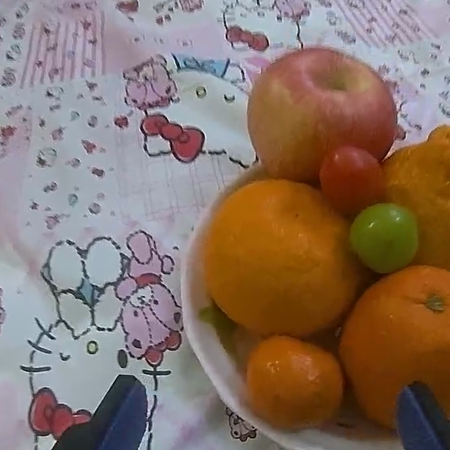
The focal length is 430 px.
Input: Suppose a hand passes sideways just in front of the lens, blocking the knobbly pear-shaped citrus later than the red apple. From which side, left or right, did it enter?
Output: left
Input: Suppose the small mandarin seen at (294,382) moved straight down the image without any sideways drift. Would it end up in the right half of the frame?
Output: yes
Input: With y measured upward from the image's bottom edge, which of the red apple or the small mandarin seen at (294,382) comes first when sorting by y ascending?
Output: the small mandarin
Input: If the red tomato seen at (352,176) should be pushed away from the knobbly pear-shaped citrus, do the fingers go on its left or right side in the camera image?
Output: right
Input: Which is nearer to bumping into the bottom border of the picture: the knobbly pear-shaped citrus or the red apple?
Output: the knobbly pear-shaped citrus
Input: Pushing the green fruit seen at (383,237) in a straight line until it touches the small mandarin seen at (294,382): which way does the green fruit seen at (383,237) travel in the camera's view, right or left?
Output: left
